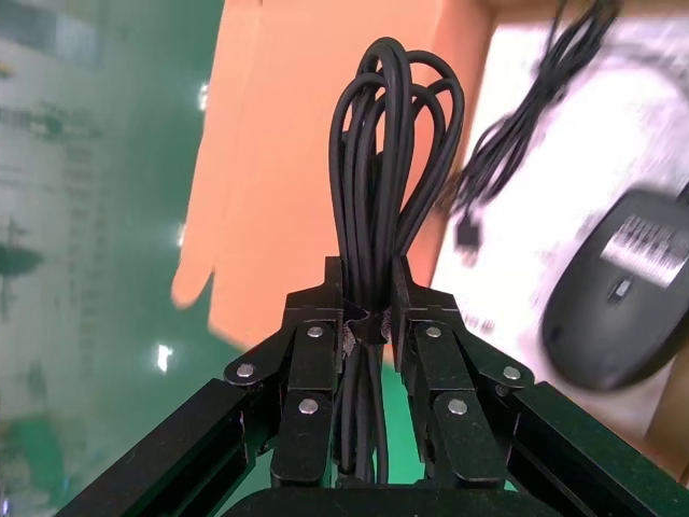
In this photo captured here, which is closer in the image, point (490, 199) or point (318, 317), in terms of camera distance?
point (318, 317)

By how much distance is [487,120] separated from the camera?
11.61 inches

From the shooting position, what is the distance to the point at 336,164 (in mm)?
153

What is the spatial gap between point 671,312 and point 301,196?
235mm

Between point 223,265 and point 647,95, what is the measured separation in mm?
324

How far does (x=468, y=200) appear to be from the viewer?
1.002 feet

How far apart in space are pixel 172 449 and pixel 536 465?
74 millimetres

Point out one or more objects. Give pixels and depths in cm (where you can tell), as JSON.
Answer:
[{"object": "looped black data cable", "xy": [390, 161]}, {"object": "mouse", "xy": [637, 285], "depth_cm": 22.5}]

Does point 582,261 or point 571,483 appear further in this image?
point 582,261

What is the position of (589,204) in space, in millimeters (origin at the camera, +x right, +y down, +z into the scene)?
(136, -30, 260)

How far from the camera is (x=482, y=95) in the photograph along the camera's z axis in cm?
29.8

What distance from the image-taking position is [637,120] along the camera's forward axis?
246 millimetres

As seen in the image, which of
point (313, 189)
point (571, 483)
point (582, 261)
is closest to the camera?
point (571, 483)

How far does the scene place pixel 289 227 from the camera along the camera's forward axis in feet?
1.158

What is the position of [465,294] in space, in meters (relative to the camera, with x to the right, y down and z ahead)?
(0.079, 0.024, 0.308)

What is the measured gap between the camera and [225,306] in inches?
15.95

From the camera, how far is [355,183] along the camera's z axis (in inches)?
5.97
